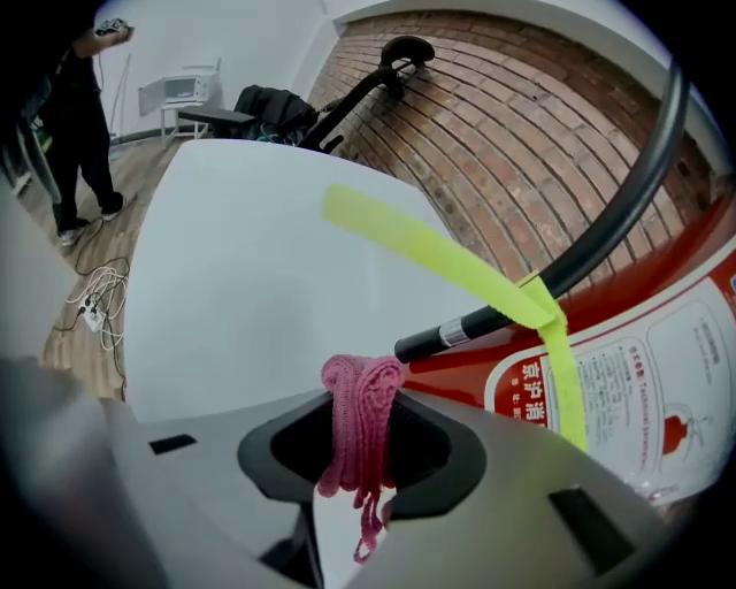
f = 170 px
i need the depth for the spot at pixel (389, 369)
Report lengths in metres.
about 0.094 metres
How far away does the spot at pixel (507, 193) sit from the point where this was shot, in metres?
about 0.306 metres
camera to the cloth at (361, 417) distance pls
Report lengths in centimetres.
about 8.2 centimetres
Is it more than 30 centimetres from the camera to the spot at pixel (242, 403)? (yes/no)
no
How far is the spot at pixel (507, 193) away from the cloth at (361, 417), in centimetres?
about 52.5 centimetres
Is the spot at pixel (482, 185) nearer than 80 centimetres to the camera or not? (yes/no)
yes
